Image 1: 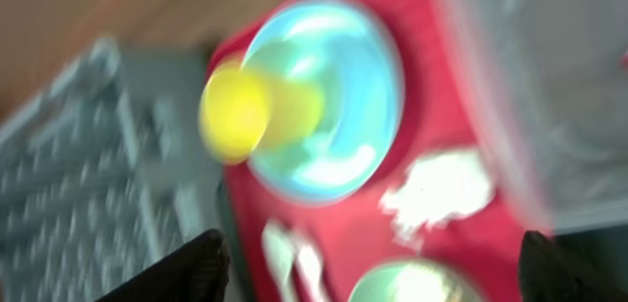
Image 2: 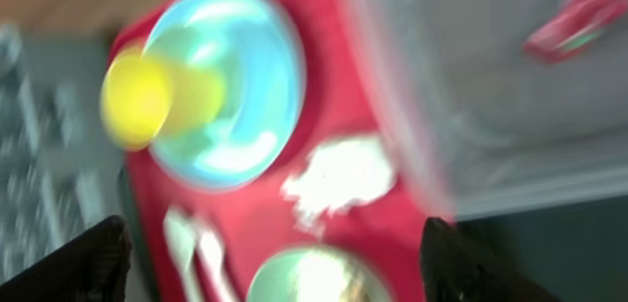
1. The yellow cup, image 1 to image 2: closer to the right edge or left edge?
Left edge
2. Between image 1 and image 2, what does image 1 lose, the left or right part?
Right
